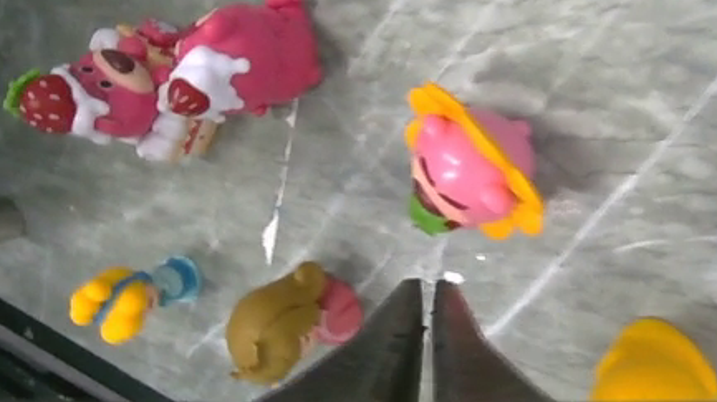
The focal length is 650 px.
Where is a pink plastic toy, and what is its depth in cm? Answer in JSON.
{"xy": [247, 58], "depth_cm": 21.2}
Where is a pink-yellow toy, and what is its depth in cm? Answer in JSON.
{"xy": [472, 153], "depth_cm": 18.3}
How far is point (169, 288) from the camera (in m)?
0.299
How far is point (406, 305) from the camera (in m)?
0.127
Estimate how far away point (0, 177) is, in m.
0.354
